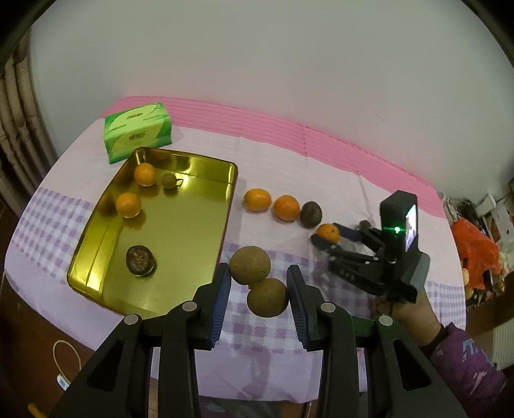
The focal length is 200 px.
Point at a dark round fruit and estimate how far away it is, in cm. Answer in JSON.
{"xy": [311, 213], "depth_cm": 29.8}
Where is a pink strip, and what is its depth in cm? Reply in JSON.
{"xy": [338, 153], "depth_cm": 47.1}
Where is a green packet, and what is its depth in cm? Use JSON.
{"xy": [131, 129], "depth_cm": 26.9}
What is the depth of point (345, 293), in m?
0.265
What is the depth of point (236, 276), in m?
0.110
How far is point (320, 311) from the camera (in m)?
0.071
